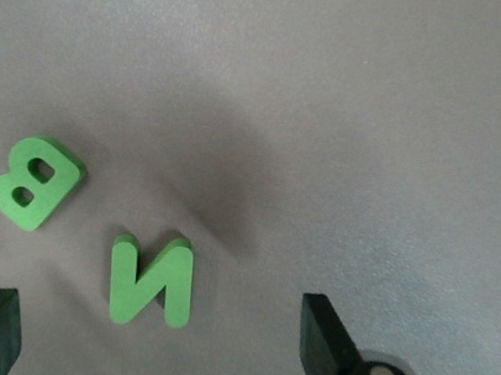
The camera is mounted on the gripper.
* **width of the small green letter at <46, 172> in scene:** 3.3 centimeters
